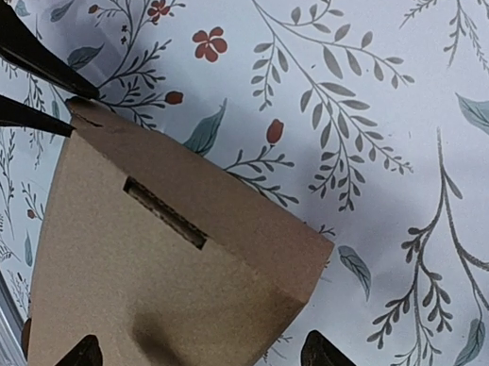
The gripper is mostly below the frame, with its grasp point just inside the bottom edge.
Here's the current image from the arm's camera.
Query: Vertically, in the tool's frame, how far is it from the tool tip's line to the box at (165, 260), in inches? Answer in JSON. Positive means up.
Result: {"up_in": 1.2}
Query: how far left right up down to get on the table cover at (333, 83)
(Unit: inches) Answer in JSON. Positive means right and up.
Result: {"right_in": 1.9, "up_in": 3.0}
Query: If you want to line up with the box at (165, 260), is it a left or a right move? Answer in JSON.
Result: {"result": "left"}
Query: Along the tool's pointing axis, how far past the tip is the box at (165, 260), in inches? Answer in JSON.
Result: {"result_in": 0.3}
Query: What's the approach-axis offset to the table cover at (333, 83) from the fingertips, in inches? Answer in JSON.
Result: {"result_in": 2.0}
